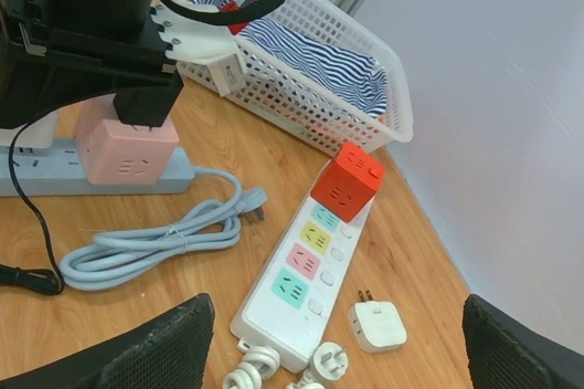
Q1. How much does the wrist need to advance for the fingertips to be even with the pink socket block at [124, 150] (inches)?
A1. ~8.6 inches

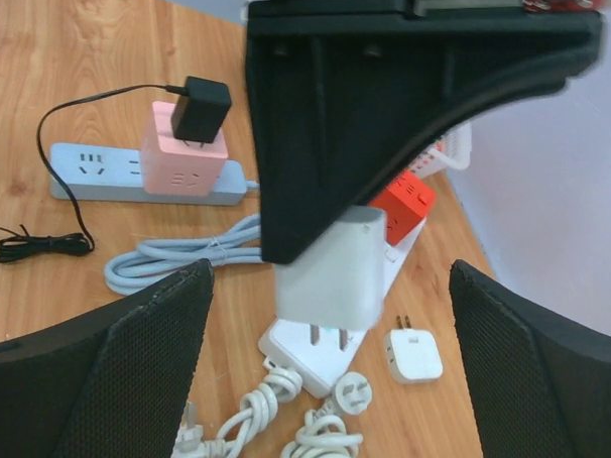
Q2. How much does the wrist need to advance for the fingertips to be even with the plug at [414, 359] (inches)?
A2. ~3.9 inches

